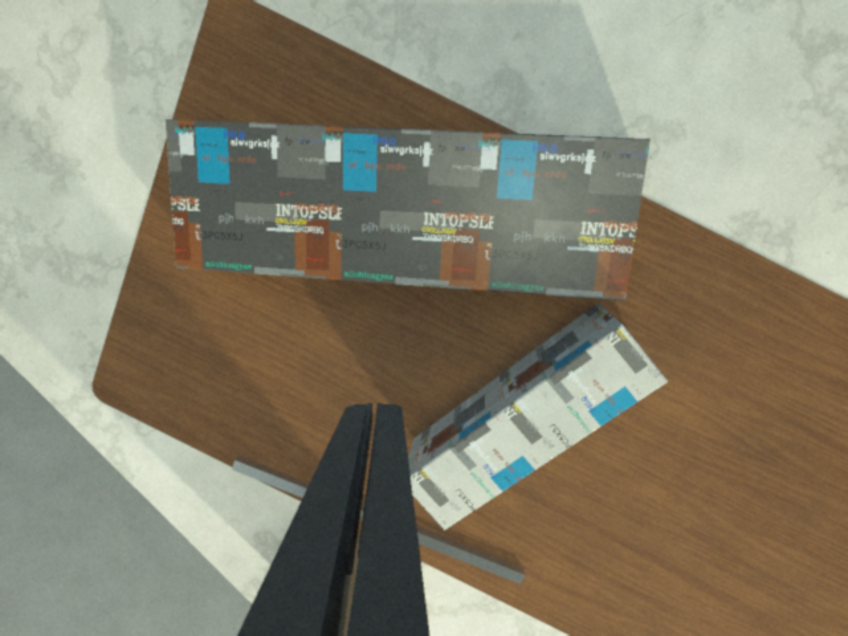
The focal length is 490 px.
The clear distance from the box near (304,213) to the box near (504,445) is 0.008 m.
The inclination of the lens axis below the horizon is 75 degrees.
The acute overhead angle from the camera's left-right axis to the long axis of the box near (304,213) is 3 degrees.
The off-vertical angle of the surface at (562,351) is 0 degrees.
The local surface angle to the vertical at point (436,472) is 90 degrees.
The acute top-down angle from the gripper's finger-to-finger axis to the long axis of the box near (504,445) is 40 degrees.
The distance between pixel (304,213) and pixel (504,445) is 0.167 m.
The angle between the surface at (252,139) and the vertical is 90 degrees.
